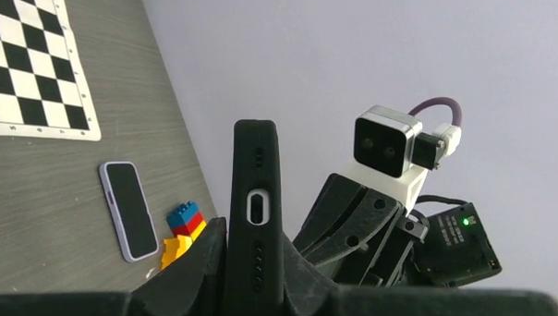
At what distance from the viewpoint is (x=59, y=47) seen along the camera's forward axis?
574 mm

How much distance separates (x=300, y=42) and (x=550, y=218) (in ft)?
1.878

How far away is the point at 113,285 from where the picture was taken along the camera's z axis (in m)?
0.517

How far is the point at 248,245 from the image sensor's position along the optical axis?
0.090m

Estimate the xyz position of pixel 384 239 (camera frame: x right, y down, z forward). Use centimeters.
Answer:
(7.0, 5.5, 27.0)

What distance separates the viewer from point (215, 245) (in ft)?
0.355

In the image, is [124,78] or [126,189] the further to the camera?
[124,78]

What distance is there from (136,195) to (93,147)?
0.097 m

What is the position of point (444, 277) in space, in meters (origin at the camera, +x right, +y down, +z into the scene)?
(0.130, 0.095, 0.319)

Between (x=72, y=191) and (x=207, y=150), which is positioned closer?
(x=72, y=191)

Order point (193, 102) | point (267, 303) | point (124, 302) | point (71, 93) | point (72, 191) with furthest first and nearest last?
point (193, 102) → point (71, 93) → point (72, 191) → point (267, 303) → point (124, 302)

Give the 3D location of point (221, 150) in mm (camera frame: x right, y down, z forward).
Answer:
(-130, -17, 886)

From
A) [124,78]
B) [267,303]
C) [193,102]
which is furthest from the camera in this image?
[193,102]

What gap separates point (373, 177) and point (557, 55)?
2.041 ft

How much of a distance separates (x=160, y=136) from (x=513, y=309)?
2.514ft

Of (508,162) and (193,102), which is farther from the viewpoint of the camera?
(193,102)

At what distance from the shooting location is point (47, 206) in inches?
18.18

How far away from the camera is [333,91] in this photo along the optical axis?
0.821 metres

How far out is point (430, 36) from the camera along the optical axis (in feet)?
2.532

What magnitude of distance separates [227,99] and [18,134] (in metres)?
0.471

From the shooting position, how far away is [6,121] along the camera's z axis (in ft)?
1.468

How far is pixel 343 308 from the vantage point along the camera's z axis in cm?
3.5

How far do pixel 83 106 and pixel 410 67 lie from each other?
58.5cm
